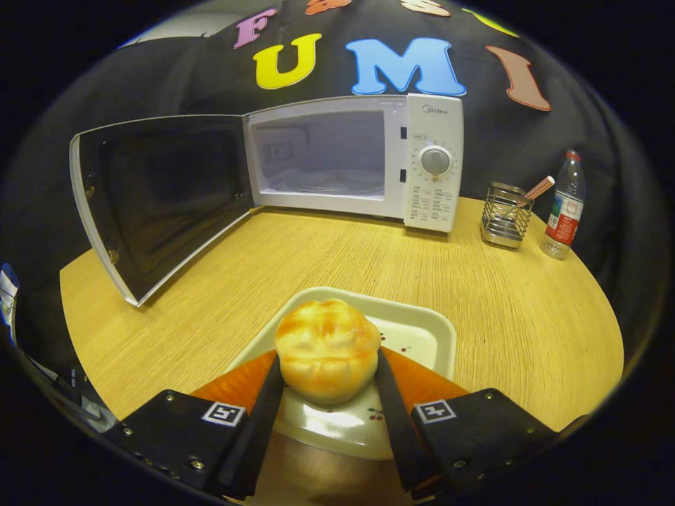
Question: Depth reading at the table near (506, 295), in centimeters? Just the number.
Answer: 21.9

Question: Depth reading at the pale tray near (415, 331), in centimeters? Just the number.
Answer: 19.0

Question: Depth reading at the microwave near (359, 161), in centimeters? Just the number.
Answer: 33.7

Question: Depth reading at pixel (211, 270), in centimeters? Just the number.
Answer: 29.4

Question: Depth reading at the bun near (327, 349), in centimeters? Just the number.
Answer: 11.3

